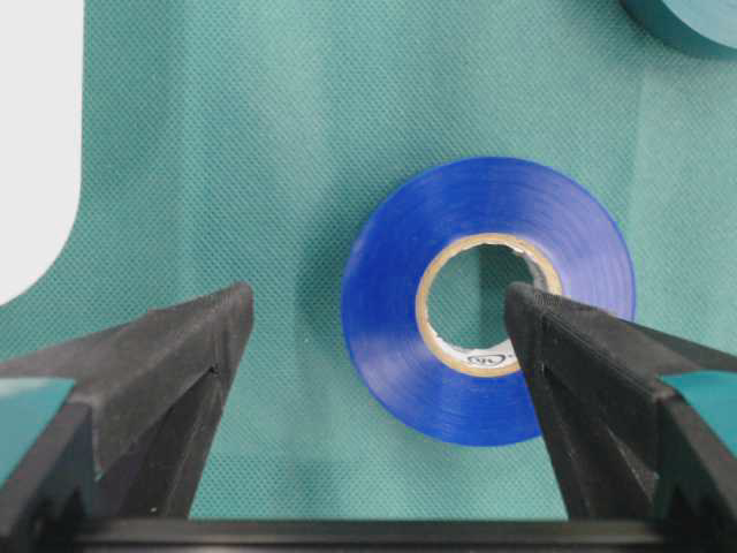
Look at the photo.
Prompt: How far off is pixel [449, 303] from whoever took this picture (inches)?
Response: About 7.8in.

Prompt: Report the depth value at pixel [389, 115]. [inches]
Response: About 7.6in.

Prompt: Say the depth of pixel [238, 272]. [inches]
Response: About 7.7in.

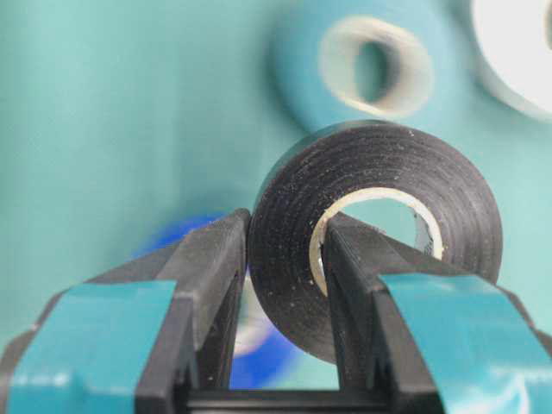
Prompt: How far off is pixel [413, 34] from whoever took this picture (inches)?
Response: About 8.8in.

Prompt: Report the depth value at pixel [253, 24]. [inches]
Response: About 9.2in.

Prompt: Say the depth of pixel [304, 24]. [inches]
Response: About 9.1in.

